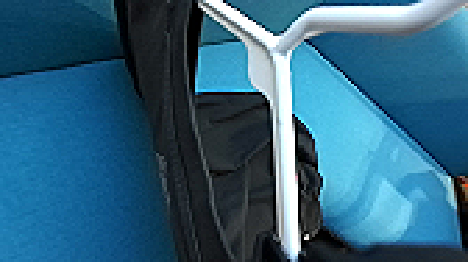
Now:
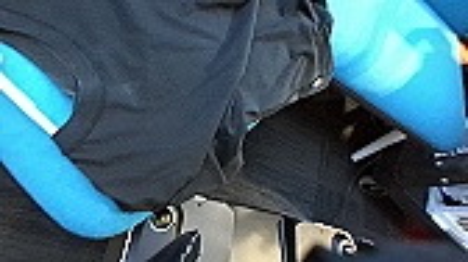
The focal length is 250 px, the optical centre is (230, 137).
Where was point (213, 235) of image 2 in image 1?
out of view
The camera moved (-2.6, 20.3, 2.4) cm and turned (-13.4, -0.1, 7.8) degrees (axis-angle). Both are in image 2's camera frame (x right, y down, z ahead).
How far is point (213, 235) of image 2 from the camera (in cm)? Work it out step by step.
Match in image 1: out of view, so can't triangulate
Depth ≈ 57.9 cm
